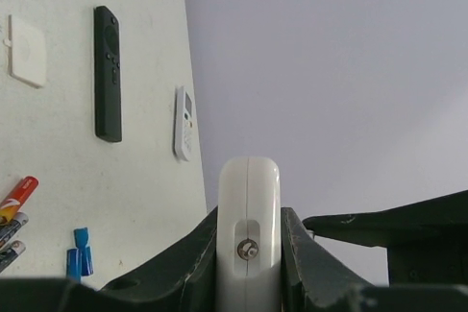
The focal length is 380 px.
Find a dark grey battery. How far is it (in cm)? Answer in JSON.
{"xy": [0, 261], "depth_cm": 24.0}
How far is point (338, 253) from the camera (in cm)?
83.1
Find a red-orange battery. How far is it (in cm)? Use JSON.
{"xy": [9, 207], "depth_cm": 25.1}
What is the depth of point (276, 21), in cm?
84.3
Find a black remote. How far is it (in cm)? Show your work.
Position in the image: (108, 90)
Edge pixels: (105, 7), (108, 141)
Size in pixels = √((108 - 105)² + (141 - 7)²) = 134 px
Real size ≈ 15.3 cm
Depth = focal length · real size / size in pixels = 380 · 15.3 / 134 = 43.4 cm
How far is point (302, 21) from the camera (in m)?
0.842
